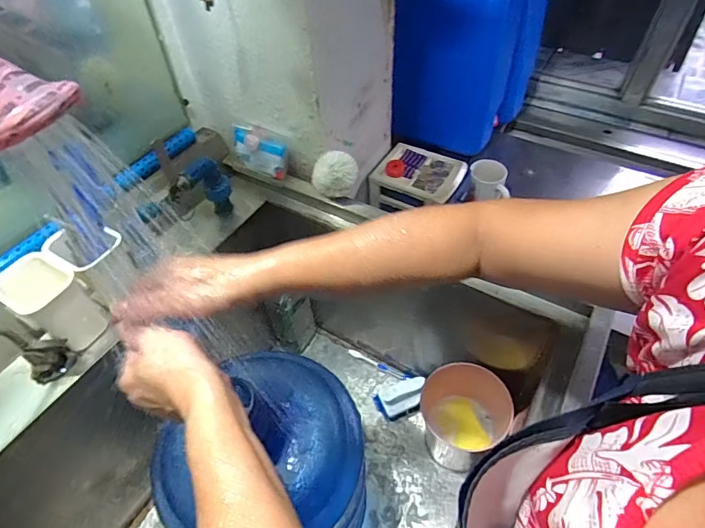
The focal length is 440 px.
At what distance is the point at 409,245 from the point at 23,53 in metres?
1.822

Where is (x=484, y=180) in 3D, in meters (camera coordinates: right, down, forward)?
(0.283, -0.179, 0.944)

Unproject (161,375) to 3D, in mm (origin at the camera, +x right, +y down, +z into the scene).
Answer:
(-150, 88, 349)

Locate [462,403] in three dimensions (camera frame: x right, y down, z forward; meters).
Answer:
(0.206, 0.261, 0.825)

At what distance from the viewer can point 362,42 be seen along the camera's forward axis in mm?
717

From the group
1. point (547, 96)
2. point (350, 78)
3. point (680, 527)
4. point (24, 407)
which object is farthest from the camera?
point (547, 96)

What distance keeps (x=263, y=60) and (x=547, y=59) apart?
44.50 inches

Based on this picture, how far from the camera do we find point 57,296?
1.748 feet

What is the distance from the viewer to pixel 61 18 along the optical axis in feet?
4.794

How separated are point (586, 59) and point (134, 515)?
175.4 cm

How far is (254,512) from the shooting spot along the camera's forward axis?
28.4 cm

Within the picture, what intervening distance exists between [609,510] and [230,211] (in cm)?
67.9

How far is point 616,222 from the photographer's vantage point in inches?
11.53

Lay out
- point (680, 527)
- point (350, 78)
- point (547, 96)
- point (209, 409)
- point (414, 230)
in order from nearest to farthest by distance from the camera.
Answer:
1. point (680, 527)
2. point (209, 409)
3. point (414, 230)
4. point (350, 78)
5. point (547, 96)

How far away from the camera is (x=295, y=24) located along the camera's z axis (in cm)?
57.0

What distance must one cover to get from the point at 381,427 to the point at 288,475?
1.410 feet

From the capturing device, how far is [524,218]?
362mm

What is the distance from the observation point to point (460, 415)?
813 millimetres

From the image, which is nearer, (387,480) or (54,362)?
(54,362)

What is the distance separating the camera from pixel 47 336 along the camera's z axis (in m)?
0.560

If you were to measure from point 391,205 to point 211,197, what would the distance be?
364 mm

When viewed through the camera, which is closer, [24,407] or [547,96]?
[24,407]

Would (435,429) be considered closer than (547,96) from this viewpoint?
Yes
